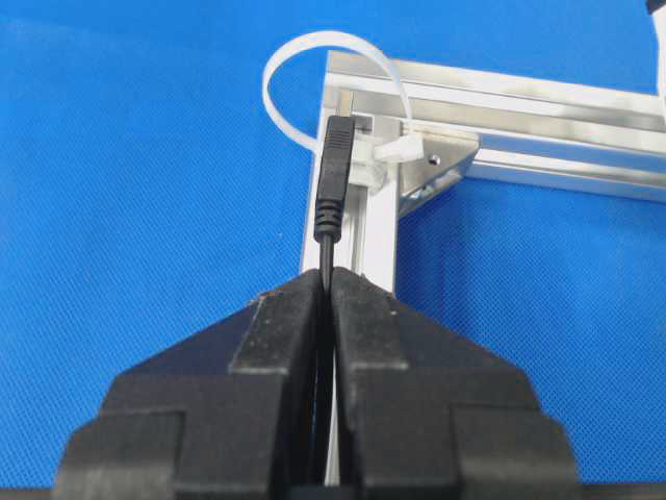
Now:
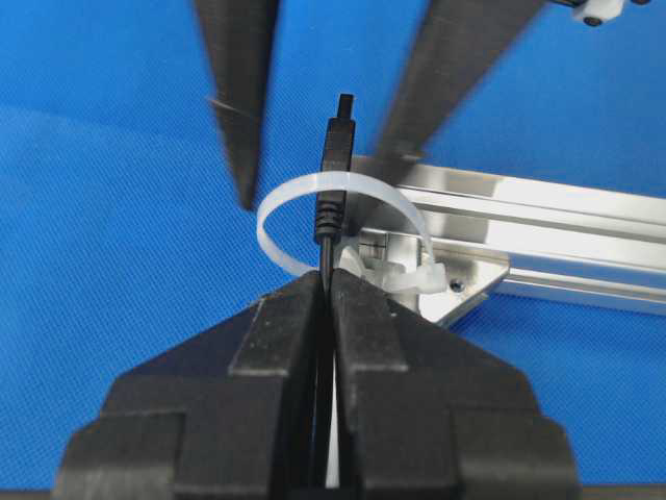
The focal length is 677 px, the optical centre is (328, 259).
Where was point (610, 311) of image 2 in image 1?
[574, 196]
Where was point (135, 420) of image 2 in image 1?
on the gripper
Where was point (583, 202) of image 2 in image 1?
[546, 90]
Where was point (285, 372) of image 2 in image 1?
on the gripper
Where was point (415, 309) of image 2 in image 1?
[395, 178]
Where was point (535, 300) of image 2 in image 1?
[506, 185]
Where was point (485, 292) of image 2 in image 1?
[458, 171]
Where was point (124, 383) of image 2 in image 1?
on the gripper
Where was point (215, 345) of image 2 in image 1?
on the gripper
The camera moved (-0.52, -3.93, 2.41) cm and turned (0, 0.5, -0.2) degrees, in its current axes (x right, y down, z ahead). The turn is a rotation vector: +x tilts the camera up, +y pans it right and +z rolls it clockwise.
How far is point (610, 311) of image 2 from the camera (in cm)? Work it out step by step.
Same point in image 1: (574, 196)
Lens distortion: small
Without the rotation = (574, 196) rotated by (0, -0.5, 0.2) degrees = (568, 197)
Shift in y = 197 - 311 = -114 px
Pixels from centre = 197 - 259 = -62 px
Depth = (focal length * move down - pixels from centre * move ahead) / shift = (677 * (-3.93) - (-62) * 2.41) / (-114) = (-2660.61 - (-149.42)) / (-114) = -2511.19 / (-114) = 22.0 cm
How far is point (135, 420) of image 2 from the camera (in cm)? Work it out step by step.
Same point in image 1: it moves with the camera, so can't triangulate
Estimated depth ≈ 8.1 cm
